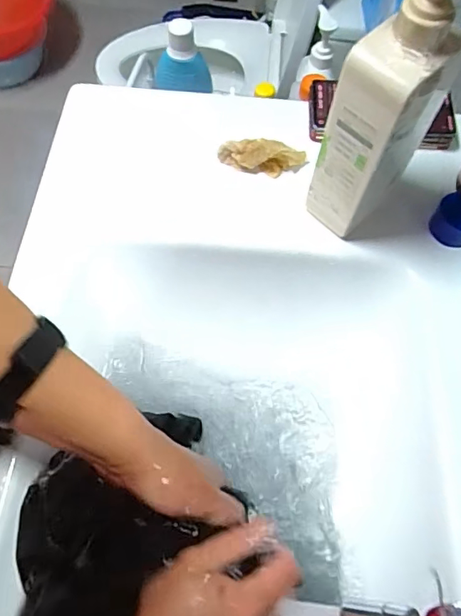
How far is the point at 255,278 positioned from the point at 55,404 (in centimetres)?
25.3

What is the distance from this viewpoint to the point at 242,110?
563mm

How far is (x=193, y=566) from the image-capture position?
0.354 meters

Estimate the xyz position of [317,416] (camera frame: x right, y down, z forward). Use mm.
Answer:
(91, 112, 534)

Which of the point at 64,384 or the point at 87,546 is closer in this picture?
the point at 64,384

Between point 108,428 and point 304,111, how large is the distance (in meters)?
0.416

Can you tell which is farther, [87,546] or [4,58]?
[4,58]

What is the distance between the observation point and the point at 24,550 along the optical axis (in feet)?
1.326

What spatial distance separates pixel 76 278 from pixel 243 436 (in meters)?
0.232

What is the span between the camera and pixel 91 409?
350mm

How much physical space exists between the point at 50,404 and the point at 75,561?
13.1 centimetres

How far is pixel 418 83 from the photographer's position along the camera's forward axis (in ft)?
1.068

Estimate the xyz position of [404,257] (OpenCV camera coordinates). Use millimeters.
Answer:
(174, -51, 496)

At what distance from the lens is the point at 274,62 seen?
125.0cm

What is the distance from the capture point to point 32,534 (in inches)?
15.93

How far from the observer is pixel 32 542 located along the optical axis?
1.325ft

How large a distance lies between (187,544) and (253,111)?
1.456ft

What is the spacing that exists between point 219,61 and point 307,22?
249mm

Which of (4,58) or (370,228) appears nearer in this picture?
(370,228)

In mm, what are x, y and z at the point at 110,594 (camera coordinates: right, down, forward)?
(-84, 199, 367)

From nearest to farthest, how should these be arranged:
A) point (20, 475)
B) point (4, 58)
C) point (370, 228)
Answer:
point (20, 475)
point (370, 228)
point (4, 58)

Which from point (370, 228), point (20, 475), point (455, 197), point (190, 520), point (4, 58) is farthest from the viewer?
point (4, 58)

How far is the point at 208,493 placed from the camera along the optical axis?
377 mm
